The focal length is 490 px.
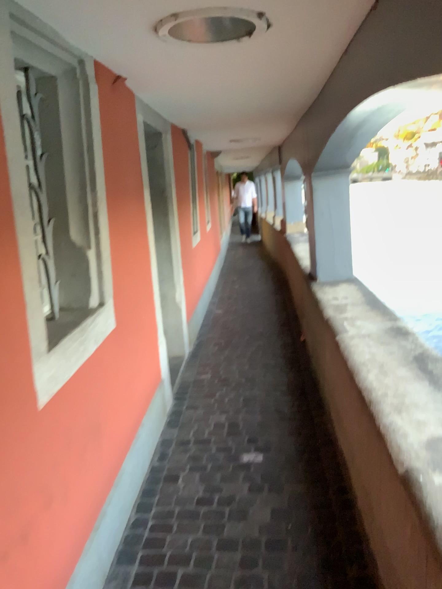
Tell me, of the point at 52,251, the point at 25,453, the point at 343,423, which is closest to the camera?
the point at 25,453

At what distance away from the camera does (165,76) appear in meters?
2.35

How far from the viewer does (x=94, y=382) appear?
1916 mm

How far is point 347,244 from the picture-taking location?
3.97m

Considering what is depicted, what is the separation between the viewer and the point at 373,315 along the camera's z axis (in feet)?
9.52

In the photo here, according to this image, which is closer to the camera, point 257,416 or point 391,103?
point 391,103

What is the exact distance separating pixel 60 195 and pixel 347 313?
178 centimetres

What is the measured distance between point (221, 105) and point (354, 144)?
0.94 m

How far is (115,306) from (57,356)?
0.72 meters

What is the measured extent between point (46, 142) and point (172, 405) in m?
1.96

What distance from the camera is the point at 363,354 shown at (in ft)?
7.48

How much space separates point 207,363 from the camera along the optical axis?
4133 mm

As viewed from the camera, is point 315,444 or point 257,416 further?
point 257,416

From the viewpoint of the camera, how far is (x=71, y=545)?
5.17 feet

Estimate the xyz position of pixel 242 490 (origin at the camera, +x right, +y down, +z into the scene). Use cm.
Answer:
(10, 95, 233)

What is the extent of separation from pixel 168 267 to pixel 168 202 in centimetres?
52

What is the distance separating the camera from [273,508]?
218cm

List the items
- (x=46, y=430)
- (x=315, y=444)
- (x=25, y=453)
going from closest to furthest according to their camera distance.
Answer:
(x=25, y=453) → (x=46, y=430) → (x=315, y=444)

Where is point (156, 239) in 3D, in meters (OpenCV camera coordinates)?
(-0.50, -0.38, 3.87)

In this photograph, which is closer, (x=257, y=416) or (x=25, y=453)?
(x=25, y=453)

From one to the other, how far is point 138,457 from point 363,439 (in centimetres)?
108

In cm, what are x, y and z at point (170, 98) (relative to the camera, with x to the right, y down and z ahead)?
(-30, -115, 299)

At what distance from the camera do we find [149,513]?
218cm
